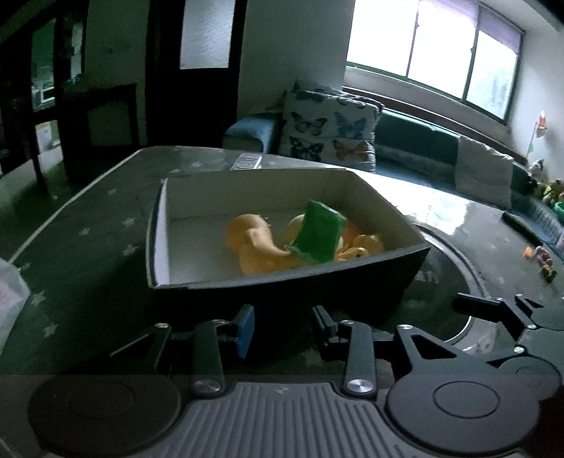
Given the surface at (263, 161) and the surface at (257, 62), return the one closer to the camera. Answer: Pretty sure it's the surface at (263, 161).
Please determine how far apart the surface at (238, 125) and the surface at (257, 62) are. In centimeters, please. Answer: Looks like 80.2 cm.
Is it the surface at (238, 125) or the surface at (124, 113) that's farther from the camera? Answer: It's the surface at (124, 113).
From the viewpoint of this shot, is the surface at (99, 216) under 64 cm away? Answer: Yes
